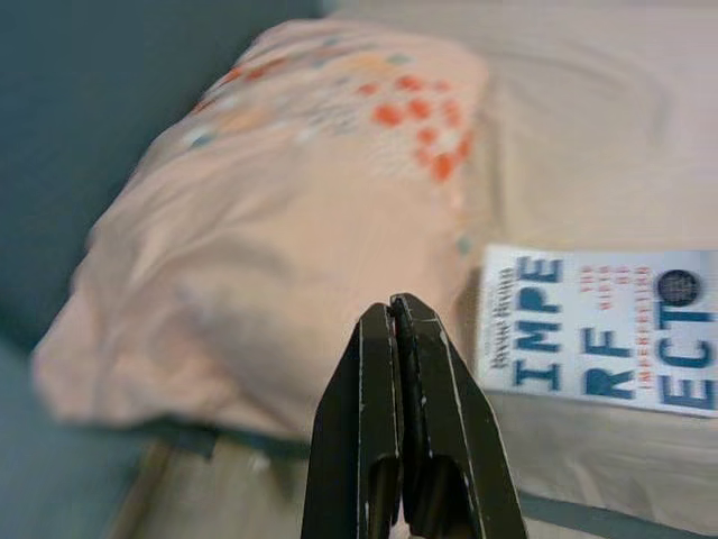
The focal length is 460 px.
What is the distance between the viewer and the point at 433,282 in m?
0.411

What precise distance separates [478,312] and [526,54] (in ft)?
1.821

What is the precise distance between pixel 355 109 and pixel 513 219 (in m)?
0.226

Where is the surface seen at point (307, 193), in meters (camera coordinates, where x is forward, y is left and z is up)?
(0.411, 0.051, 0.067)

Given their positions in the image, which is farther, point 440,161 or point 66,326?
point 440,161

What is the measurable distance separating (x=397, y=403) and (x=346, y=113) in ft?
1.456

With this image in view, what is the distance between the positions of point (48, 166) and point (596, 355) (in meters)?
0.505

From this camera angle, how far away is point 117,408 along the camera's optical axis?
406 mm

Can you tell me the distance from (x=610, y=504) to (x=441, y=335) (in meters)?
0.554

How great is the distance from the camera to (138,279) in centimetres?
39.2

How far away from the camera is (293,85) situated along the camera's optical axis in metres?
0.520

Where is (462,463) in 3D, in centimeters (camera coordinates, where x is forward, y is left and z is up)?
(6.5, -1.4, -2.8)

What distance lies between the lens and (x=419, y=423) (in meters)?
0.071

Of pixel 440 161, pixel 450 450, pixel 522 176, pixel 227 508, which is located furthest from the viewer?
pixel 227 508

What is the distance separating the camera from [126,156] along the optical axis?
0.463 m

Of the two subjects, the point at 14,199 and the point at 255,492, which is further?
the point at 255,492

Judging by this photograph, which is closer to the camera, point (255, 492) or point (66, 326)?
point (66, 326)

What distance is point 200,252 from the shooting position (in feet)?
1.266

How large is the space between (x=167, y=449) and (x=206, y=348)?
1.755ft

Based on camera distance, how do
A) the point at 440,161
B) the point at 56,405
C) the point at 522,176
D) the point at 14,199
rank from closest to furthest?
1. the point at 14,199
2. the point at 56,405
3. the point at 440,161
4. the point at 522,176

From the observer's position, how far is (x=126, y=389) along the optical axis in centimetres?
40.5

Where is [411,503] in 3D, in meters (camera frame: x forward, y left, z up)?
(0.071, -0.007, -0.036)

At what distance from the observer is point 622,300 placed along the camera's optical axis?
428 mm
